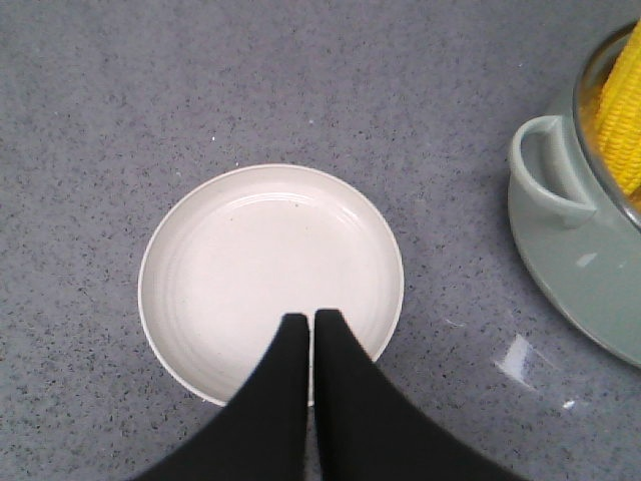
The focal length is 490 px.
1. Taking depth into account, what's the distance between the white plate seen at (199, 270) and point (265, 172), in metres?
0.097 metres
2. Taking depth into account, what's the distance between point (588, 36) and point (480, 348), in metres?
0.374 metres
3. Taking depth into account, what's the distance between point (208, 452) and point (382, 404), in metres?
0.028 metres
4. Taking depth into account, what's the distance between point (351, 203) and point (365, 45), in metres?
0.213 metres
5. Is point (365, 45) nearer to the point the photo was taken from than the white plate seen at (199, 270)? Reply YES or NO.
NO
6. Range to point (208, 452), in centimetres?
6.6 centimetres
